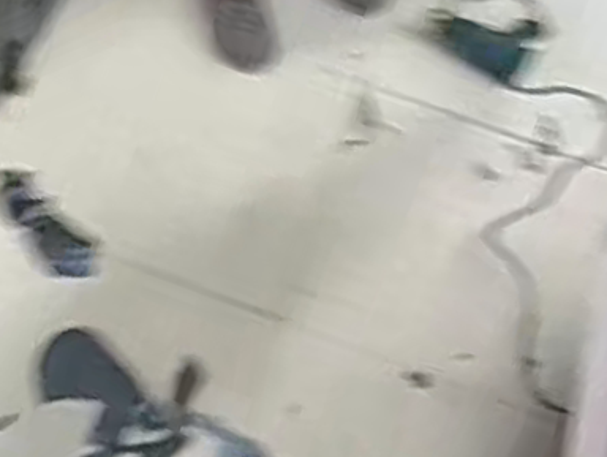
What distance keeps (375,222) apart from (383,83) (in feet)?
1.041

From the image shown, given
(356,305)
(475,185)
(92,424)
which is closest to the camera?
(92,424)

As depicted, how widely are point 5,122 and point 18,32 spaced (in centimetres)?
15.8

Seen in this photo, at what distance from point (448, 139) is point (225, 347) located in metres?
0.649

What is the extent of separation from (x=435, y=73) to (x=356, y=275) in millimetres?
509

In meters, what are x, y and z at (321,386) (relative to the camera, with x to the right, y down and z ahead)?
(0.028, 0.248, 1.695)

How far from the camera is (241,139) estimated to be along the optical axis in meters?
2.036

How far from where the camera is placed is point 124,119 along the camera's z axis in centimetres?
196.9

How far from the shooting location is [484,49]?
219.8 centimetres

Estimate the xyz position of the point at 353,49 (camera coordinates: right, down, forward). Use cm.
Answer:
(9.9, -35.7, 216.0)

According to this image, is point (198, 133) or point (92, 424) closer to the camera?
point (92, 424)

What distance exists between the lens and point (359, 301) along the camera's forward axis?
1841 millimetres

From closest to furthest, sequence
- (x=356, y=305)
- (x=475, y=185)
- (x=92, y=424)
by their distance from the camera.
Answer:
(x=92, y=424) → (x=356, y=305) → (x=475, y=185)

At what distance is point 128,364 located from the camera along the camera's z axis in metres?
1.615

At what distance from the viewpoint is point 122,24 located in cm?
205.8

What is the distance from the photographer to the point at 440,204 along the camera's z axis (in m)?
1.989

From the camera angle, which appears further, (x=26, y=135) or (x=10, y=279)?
(x=26, y=135)

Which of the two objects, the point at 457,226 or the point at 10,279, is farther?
the point at 457,226

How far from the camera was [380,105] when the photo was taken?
210.8 centimetres

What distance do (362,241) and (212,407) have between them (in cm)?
47.1

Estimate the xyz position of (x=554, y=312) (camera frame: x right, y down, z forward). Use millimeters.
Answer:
(416, 140, 1830)

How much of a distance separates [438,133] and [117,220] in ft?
2.131

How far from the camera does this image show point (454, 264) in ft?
6.234
